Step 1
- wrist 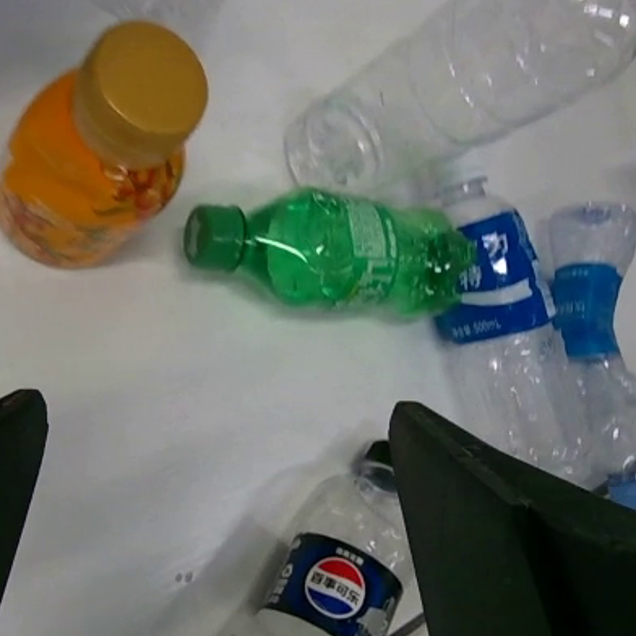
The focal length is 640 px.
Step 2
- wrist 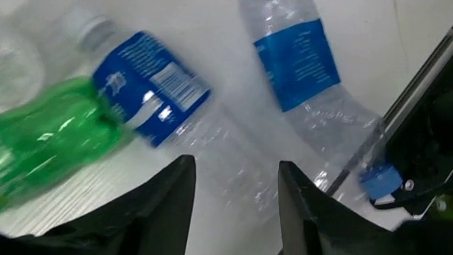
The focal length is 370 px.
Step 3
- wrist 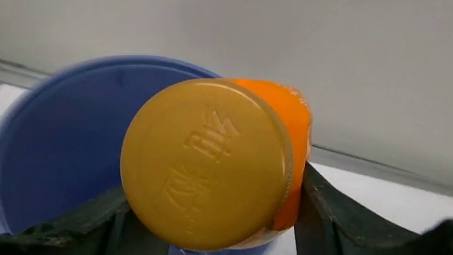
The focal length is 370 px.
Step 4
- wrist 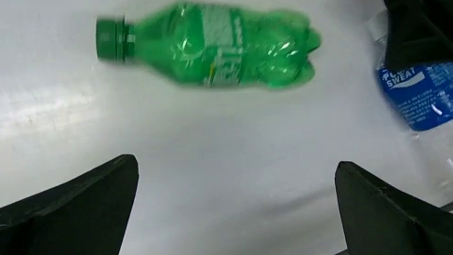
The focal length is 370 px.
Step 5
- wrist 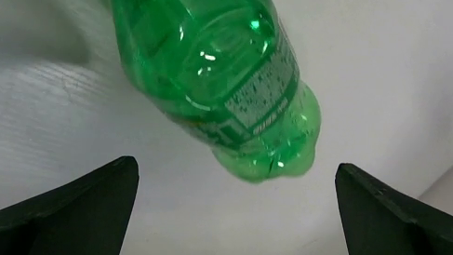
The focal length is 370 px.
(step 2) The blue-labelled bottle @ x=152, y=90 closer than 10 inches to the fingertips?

Yes.

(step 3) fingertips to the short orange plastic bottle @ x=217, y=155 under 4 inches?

Yes.

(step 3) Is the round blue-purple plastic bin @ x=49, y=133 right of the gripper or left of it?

left

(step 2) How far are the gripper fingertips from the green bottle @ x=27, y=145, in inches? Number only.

6.3

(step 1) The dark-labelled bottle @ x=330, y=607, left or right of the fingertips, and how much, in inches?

right by 1.8

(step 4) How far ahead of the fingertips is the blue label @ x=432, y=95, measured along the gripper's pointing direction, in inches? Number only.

5.5

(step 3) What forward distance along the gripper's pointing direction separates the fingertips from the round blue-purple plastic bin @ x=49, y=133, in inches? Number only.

5.0

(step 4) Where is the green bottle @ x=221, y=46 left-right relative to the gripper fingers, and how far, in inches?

left by 0.6

